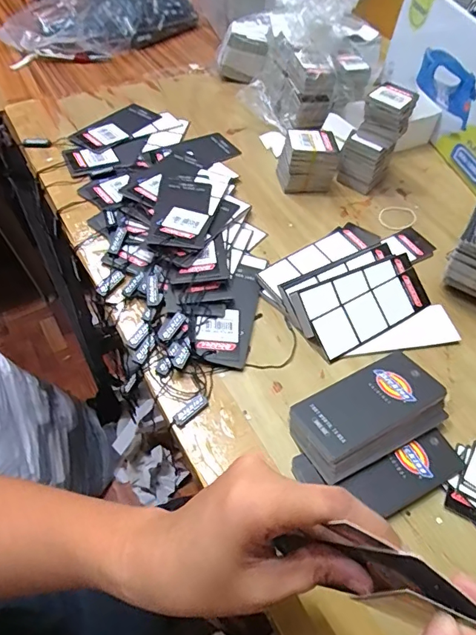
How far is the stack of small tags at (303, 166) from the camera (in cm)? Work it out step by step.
Opposite edges: (307, 130), (307, 193)
Physical size ≈ 6.8 cm
Size in the image = 193 - 130 = 63 px
Focal length ≈ 450 px
Distance = focal length · physical size / size in the image = 450 · 6.8 / 63 = 48.6 cm
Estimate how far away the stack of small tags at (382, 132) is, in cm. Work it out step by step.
Opposite edges: (400, 86), (349, 188)
Physical size ≈ 12.0 cm
Size in the image = √((400 - 349)² + (188 - 86)²) = 114 px
Distance = focal length · physical size / size in the image = 450 · 12.0 / 114 = 47.4 cm
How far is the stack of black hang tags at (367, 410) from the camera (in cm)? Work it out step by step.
Opposite edges: (302, 453), (434, 378)
Physical size ≈ 11.0 cm
Size in the image = √((434 - 302)² + (453 - 378)²) = 152 px
Distance = focal length · physical size / size in the image = 450 · 11.0 / 152 = 32.6 cm
